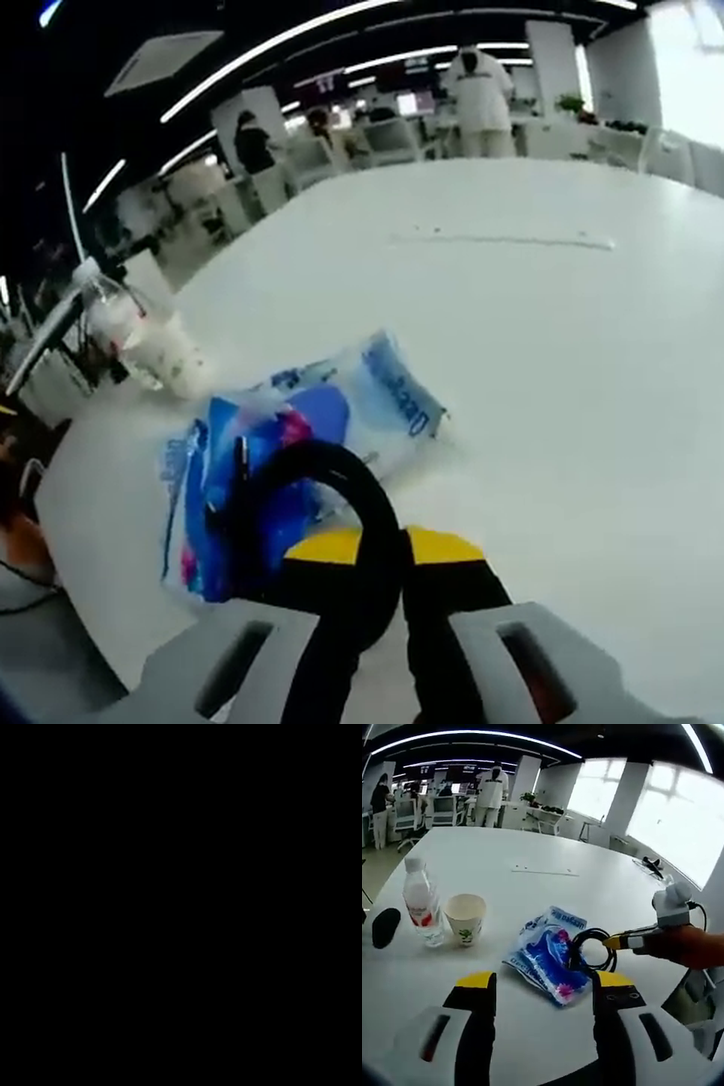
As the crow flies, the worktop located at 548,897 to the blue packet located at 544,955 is 0.219 m.
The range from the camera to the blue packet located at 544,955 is 0.274 m.
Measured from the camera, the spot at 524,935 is 0.320 m away.
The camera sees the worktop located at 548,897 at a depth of 0.463 m.
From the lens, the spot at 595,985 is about 0.090 m away.
